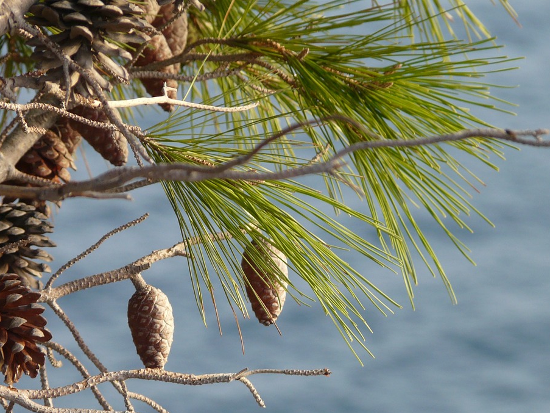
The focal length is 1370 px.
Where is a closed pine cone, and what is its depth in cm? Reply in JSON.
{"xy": [265, 280], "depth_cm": 99.5}
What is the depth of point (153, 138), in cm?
99.1
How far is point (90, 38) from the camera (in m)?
0.898
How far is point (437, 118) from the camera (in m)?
1.010
